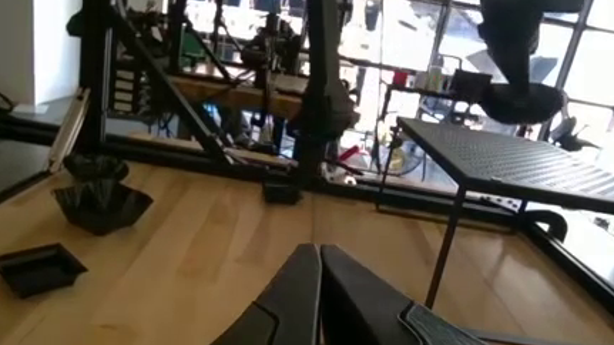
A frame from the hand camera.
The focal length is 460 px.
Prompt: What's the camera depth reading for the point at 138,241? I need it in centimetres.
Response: around 50.0cm

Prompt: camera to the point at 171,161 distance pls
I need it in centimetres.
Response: around 76.1cm

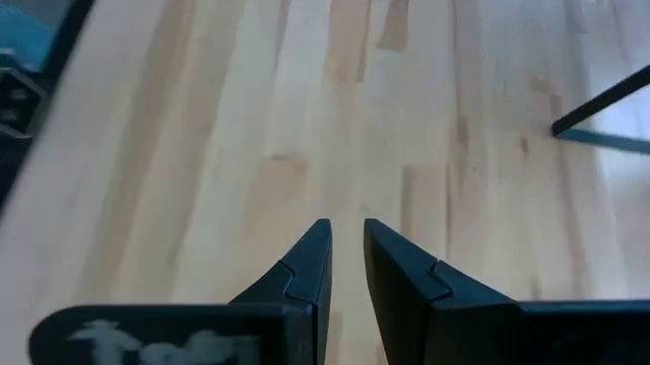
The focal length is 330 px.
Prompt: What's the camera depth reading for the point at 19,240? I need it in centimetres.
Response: around 24.9cm

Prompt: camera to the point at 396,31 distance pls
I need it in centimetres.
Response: around 35.7cm

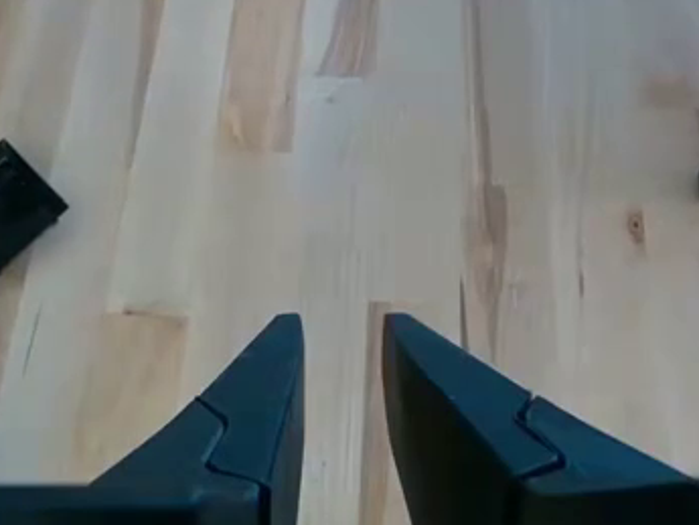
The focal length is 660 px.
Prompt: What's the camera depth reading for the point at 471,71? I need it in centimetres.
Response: around 36.2cm

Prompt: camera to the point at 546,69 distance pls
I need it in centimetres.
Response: around 36.1cm

